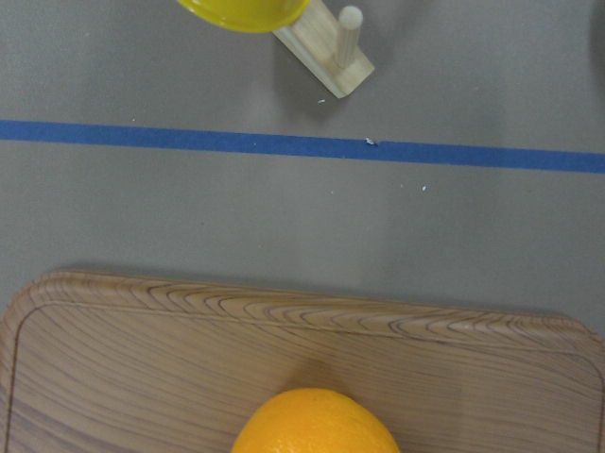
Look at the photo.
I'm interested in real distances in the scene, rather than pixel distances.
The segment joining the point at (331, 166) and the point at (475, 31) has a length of 10.1 centimeters.
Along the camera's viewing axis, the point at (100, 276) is 21.5 centimeters out.
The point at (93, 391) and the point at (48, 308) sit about 4.5 centimeters from each other.
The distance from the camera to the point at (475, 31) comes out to 22.5 centimeters.
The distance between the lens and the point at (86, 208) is 22.4 centimeters.
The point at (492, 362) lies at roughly 20.9 centimeters from the camera.
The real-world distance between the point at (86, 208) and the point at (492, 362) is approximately 21.4 centimeters.
